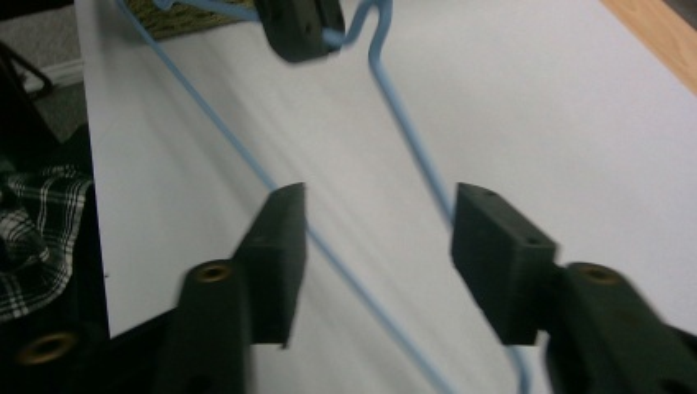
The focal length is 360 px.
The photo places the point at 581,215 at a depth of 10.4 inches.
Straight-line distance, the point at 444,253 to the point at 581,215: 4.3 inches.
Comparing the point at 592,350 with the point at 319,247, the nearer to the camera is the point at 592,350.
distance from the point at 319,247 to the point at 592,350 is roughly 8.0 inches
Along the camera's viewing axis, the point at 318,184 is 10.6 inches out.
